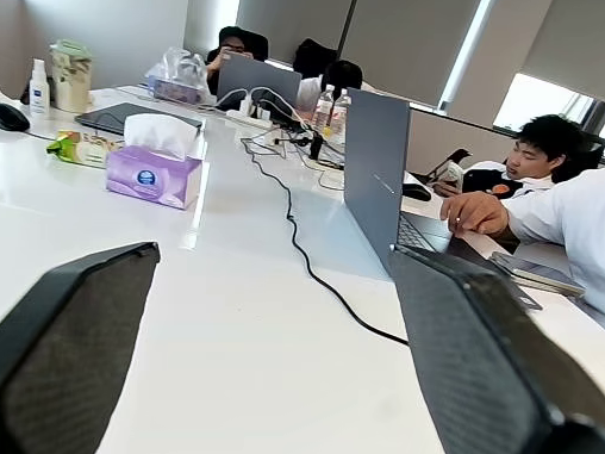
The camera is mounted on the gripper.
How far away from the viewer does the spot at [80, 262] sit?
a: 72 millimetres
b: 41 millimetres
a
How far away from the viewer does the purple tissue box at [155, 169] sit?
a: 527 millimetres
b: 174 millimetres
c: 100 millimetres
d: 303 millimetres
a
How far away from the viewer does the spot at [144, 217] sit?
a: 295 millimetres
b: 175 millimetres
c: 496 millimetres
c
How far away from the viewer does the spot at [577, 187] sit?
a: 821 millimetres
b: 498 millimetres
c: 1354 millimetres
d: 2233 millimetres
a
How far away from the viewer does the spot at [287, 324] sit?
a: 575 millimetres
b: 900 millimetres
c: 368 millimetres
c
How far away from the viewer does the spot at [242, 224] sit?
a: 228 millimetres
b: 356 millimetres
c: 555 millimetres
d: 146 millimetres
c
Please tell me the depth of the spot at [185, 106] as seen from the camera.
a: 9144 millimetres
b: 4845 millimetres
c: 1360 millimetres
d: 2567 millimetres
c
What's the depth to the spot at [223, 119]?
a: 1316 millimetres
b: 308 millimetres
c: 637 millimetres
a
